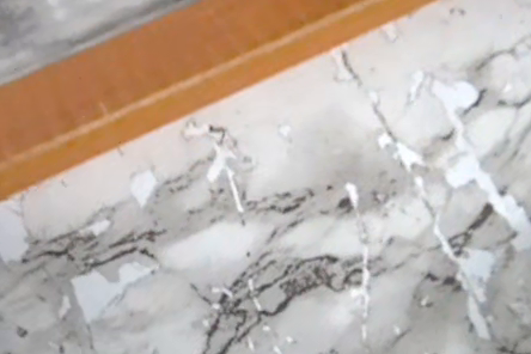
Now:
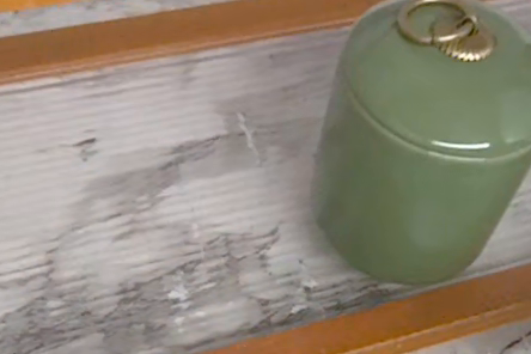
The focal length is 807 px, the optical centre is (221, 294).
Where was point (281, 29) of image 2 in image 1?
out of view
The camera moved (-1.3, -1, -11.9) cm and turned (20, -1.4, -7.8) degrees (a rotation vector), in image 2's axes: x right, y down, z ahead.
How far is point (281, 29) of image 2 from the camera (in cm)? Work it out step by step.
Same point in image 1: out of view, so can't triangulate
Depth by eye: about 39.8 cm
